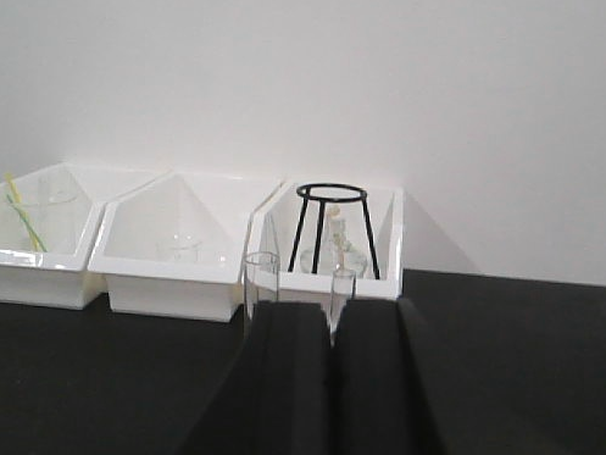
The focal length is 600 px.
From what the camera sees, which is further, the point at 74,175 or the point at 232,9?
the point at 74,175

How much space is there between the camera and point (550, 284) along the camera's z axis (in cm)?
77.4

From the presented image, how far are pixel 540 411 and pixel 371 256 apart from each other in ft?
0.863

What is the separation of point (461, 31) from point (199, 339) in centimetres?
47.0

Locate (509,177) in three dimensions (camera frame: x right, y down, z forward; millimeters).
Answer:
(262, -64, 757)

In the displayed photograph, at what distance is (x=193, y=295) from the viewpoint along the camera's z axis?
2.063 feet

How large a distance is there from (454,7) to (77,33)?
0.484 meters

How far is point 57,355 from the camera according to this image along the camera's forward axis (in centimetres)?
56.5

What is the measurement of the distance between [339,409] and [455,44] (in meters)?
0.708

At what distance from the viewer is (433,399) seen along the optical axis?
8.3 cm

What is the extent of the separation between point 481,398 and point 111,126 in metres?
0.804

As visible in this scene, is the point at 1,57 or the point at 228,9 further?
the point at 1,57

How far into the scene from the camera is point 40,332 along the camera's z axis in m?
0.608

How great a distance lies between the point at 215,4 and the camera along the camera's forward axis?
755 millimetres

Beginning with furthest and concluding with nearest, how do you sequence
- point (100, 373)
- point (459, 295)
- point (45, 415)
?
point (459, 295), point (100, 373), point (45, 415)

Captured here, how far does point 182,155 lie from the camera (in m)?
0.817

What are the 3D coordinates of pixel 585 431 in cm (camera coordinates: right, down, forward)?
(22.0, 15.8, 47.8)

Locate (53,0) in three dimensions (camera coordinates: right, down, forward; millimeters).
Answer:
(-324, -295, 786)

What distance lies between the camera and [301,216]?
2.357 feet

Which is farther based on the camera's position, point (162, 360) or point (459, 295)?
point (459, 295)

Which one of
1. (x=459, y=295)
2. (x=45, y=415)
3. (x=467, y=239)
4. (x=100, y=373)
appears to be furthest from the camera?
(x=467, y=239)

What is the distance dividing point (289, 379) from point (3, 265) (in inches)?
24.41

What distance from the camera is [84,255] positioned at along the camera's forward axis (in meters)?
0.625
